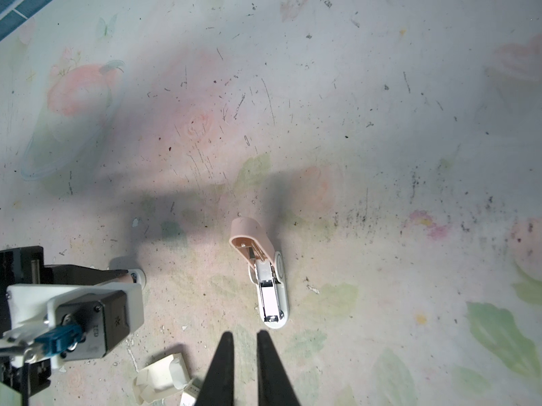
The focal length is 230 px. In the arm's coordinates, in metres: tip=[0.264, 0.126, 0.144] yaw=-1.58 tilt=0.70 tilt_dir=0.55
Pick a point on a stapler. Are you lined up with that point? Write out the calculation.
Stapler: pixel (266, 281)
Spot straight below the gripper: (297, 284)
Offset right in the image ≈ -0.024 m
Offset up in the image ≈ 0.005 m
Image right, in the arm's axes = (cos(yaw), sin(yaw)) = (cos(-1.58), sin(-1.58)) = (-0.009, -1.000)
Image up, in the arm's axes = (-sin(yaw), cos(yaw)) = (1.000, -0.009)
Move = offset right × image right + offset up × image up = -0.024 × (-0.009, -1.000) + 0.005 × (1.000, -0.009) = (0.005, 0.024) m
Target = tip + move = (0.264, 0.126) + (0.005, 0.024) = (0.269, 0.150) m
Distance to move = √(0.005² + 0.024²) = 0.025 m
Lined up (within 0.02 m)? 0.025 ≥ 0.02, so no
